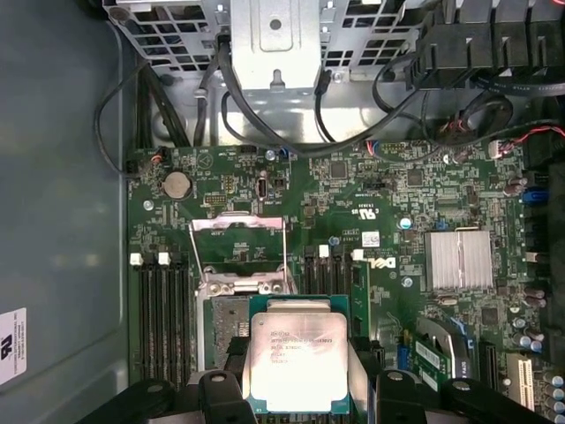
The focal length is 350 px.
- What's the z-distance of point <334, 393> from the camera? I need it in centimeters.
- approx. 15.4 centimeters
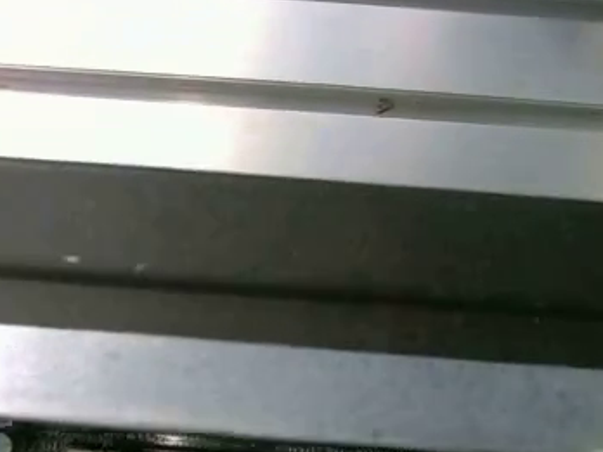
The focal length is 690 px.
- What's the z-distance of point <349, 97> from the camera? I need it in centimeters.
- approx. 23.9 centimeters
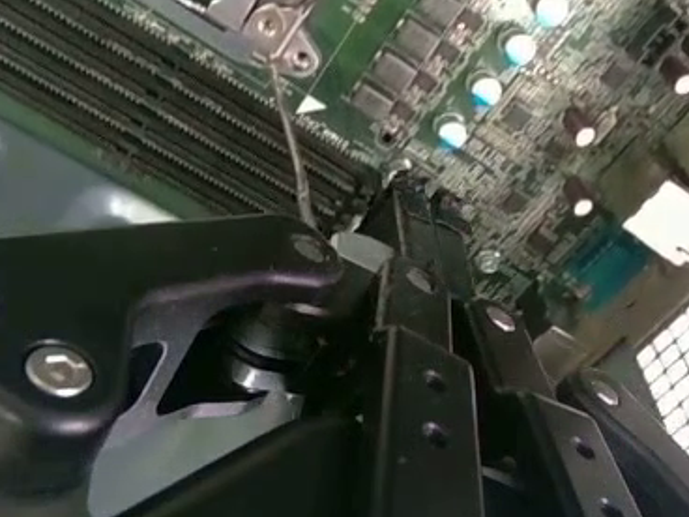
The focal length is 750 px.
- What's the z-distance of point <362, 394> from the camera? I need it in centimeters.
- approx. 9.3 centimeters
